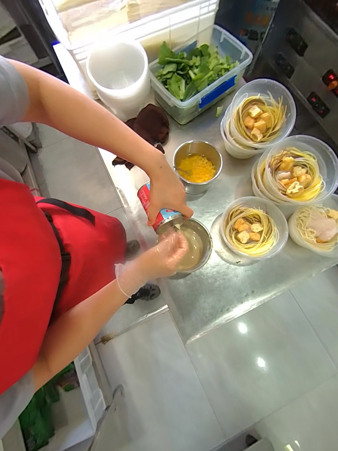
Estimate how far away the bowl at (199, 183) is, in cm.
53.0
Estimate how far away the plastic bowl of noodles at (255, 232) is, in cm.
49.5
